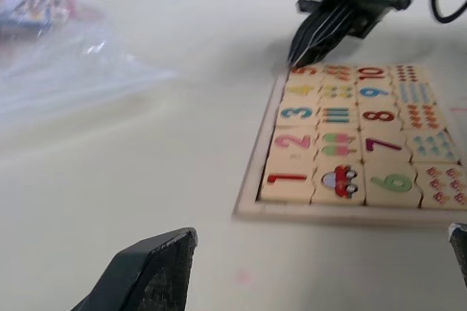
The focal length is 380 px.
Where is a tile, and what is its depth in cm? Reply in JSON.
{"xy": [391, 187], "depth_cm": 20.2}
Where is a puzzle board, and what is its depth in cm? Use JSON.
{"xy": [358, 146], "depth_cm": 23.3}
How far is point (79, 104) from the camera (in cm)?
25.7
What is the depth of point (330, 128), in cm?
25.0
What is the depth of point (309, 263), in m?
0.170
